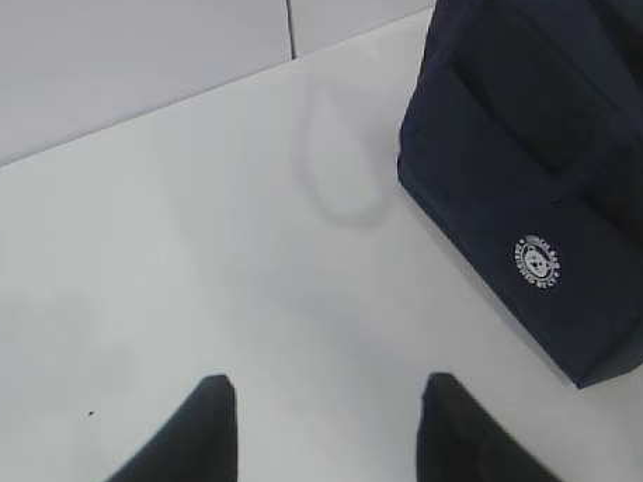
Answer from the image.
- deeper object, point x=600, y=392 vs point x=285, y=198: point x=285, y=198
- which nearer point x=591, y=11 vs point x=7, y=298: point x=591, y=11
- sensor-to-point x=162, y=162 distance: 573 mm
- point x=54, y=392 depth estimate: 457 mm
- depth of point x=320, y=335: 474 mm
